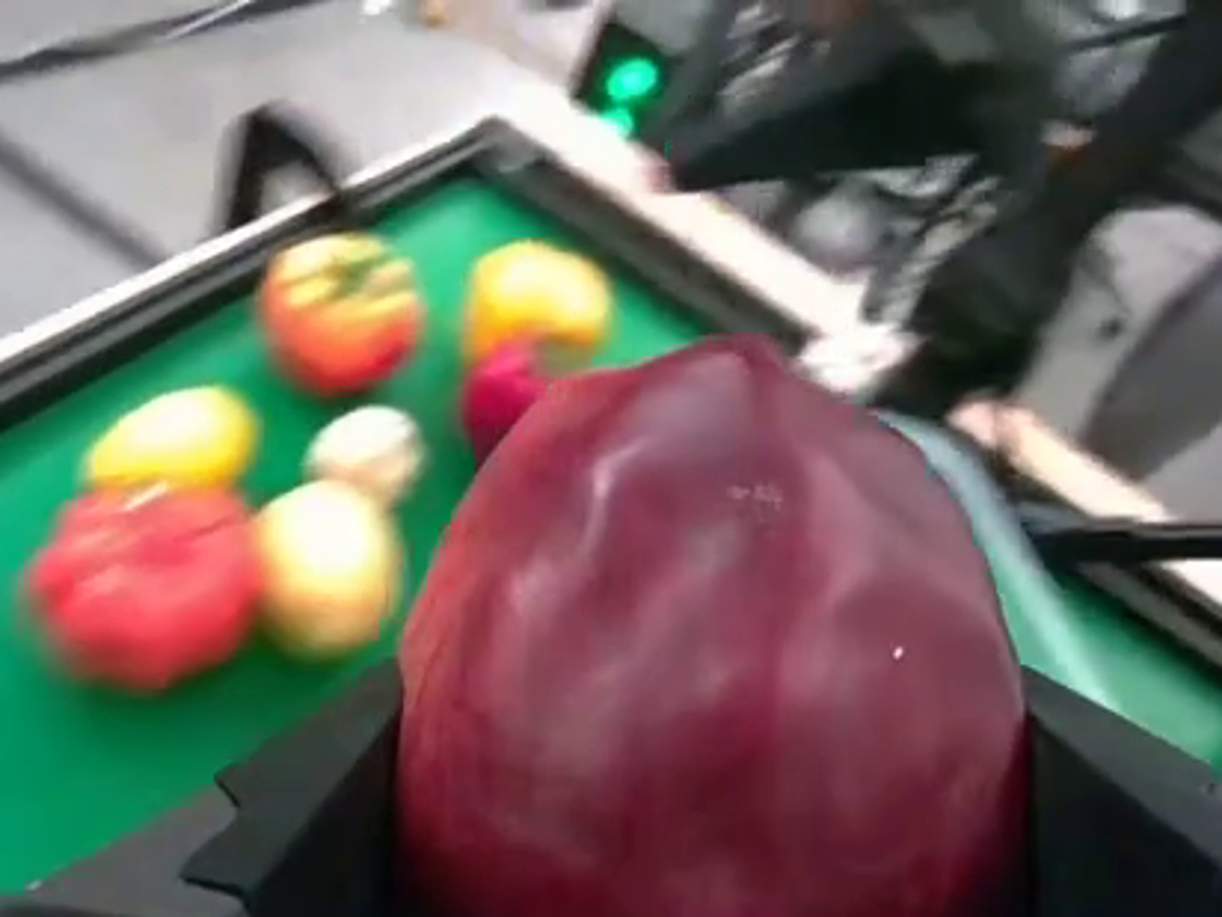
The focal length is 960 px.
**Suppose this photo were printed on window glass so it reads correctly from indoors. Seen from indoors, is the pale yellow fruit located at <327, 529> to the right or left of the dark red round apple located at <716, 770>? Answer in JSON.**
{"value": "left"}

**To shrink the gap between the dark red round apple located at <716, 770> and the pale yellow fruit located at <327, 529>, which way in the picture should the dark red round apple located at <716, 770> be slid, right or left? Answer in JSON.**
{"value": "left"}

**To make 'the pale yellow fruit located at <327, 529> is ___ the camera than the dark red round apple located at <716, 770>' true, which would you put in the blank, closer to or farther from? Answer in JSON.**
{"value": "farther from"}

**Measuring distance in pixels from the image's bottom edge, which of the pale yellow fruit located at <327, 529> or the dark red round apple located at <716, 770> is farther? Answer in JSON.**
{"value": "the pale yellow fruit"}

